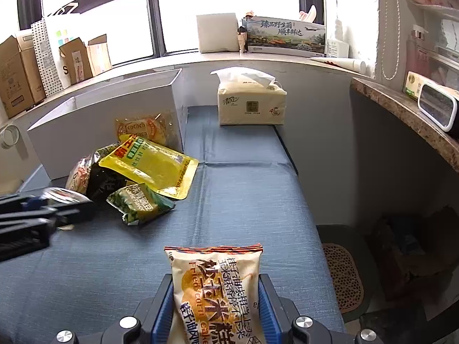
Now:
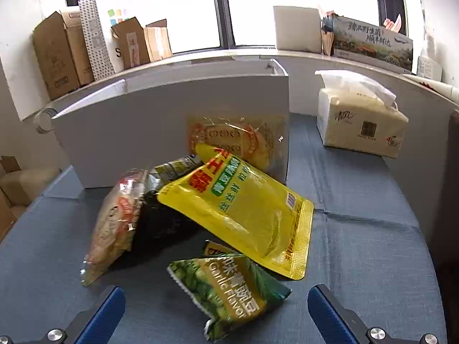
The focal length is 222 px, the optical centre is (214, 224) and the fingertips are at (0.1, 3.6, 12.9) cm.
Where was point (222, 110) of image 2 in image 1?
[134, 112]
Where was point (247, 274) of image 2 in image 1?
[145, 191]
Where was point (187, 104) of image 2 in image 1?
[113, 112]
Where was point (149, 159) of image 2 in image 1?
[95, 150]
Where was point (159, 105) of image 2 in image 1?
[97, 115]
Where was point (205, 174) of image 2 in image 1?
[123, 148]
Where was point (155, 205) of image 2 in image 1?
[98, 169]
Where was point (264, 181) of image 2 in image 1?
[159, 149]
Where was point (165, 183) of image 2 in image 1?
[102, 157]
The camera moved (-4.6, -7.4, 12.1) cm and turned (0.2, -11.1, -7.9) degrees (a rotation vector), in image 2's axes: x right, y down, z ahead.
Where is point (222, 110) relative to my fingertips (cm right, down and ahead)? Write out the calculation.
Same point in image 1: (134, 112)
Lens distortion: too large to triangulate
Estimated depth ≈ 18.4 cm
Right of the camera ≈ 0.8 cm
Down from the camera ≈ -10.4 cm
From the fingertips = (right, down, depth) - fingertips = (0.8, -10.4, 18.4) - (0.1, 3.6, 12.9) = (0.7, -14.0, 5.5) cm
Is that point where the fingertips would close? no
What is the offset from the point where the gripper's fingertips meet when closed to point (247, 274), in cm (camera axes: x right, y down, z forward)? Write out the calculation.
Same point in image 1: (145, 191)
Lens distortion: small
With the camera's turn undone = (145, 191) rotated by (-0.2, 11.1, 7.9) degrees = (195, 187)
Disparity in y = 187 - 274 = -87 px
Pixels from centre = 187 - 224 = -37 px
Depth = (focal length × move down - pixels from centre × move ahead) / disparity = (222 × (-7.4) - (-37) × 12.1) / (-87) = (-1642.8 - (-447.7)) / (-87) = -1195.1 / (-87) = 13.7 cm
Right of the camera = (x - centre x) × depth / focal length = (247 - 214) × 13.7 / 222 = 2.0 cm
Down from the camera = (y - centre y) × depth / focal length = (274 - 224) × 13.7 / 222 = 3.1 cm
From the fingertips = (right, down, depth) - fingertips = (2.0, 3.1, 13.7) - (0.1, 3.6, 12.9) = (1.9, -0.5, 0.8) cm
Is that point where the fingertips would close? maybe
